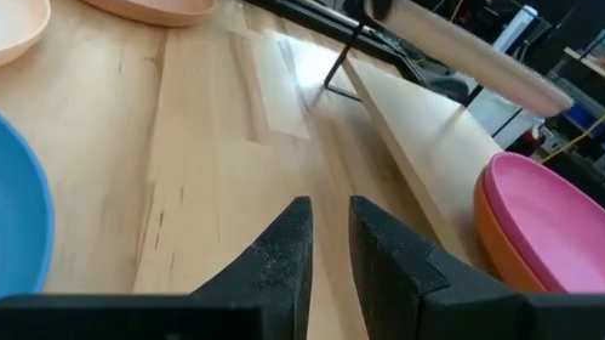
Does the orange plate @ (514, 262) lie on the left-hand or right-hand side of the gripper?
right
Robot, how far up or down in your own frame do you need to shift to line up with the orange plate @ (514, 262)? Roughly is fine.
74 millimetres down
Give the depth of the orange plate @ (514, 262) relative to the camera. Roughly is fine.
203 millimetres
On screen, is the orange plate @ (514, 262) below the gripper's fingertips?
yes
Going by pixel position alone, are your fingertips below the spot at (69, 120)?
yes
